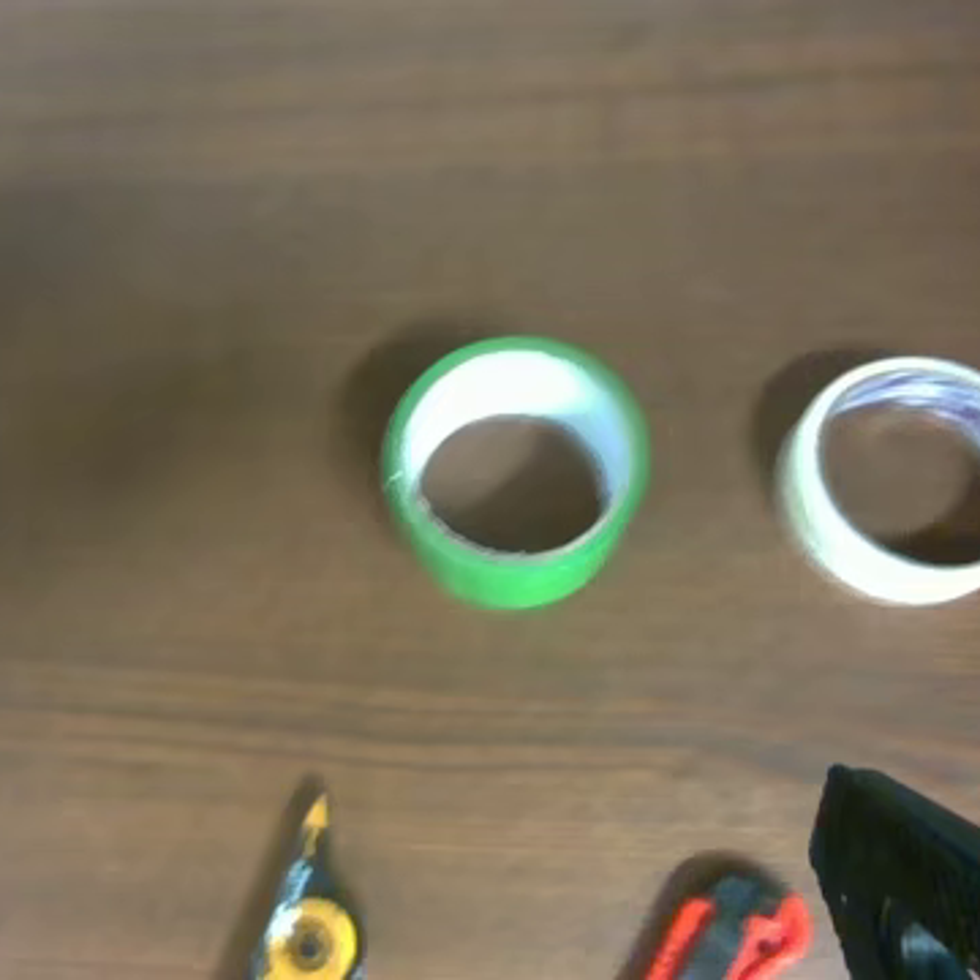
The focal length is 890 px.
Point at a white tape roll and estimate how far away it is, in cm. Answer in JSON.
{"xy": [929, 385], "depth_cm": 34.2}
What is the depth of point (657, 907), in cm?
29.9
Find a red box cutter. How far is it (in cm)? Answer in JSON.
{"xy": [741, 926], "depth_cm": 28.5}
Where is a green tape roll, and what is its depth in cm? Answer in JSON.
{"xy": [515, 377], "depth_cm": 33.9}
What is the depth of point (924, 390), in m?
0.35
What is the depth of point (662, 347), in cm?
37.6
